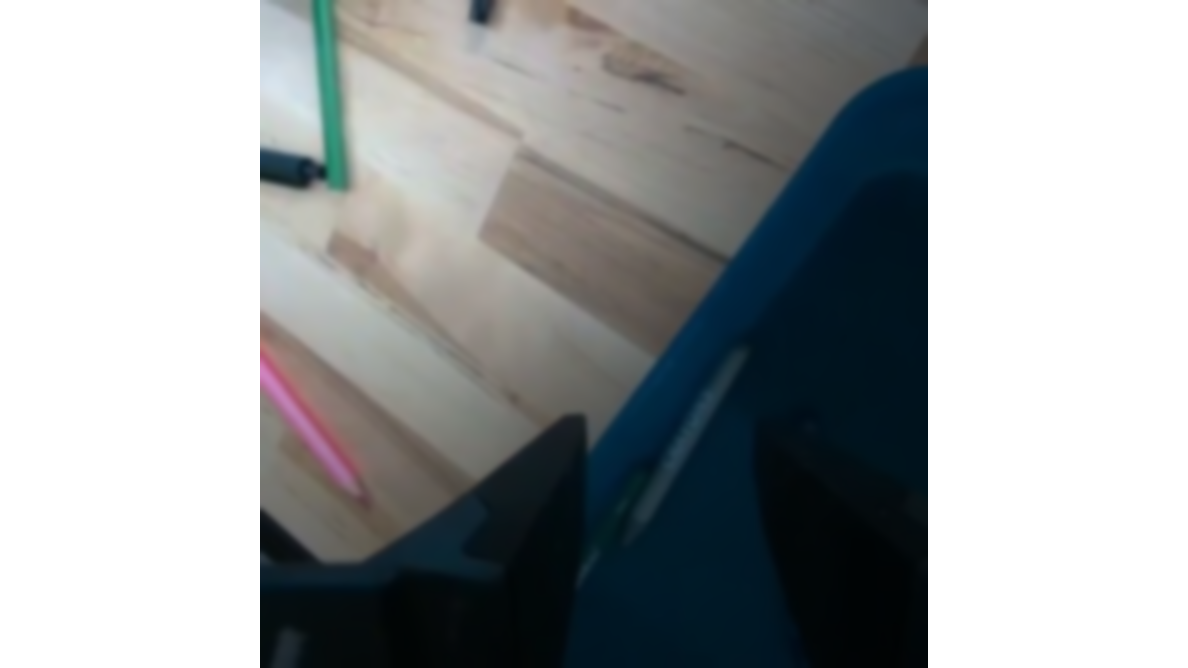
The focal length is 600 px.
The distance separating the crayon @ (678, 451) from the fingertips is 10 centimetres.
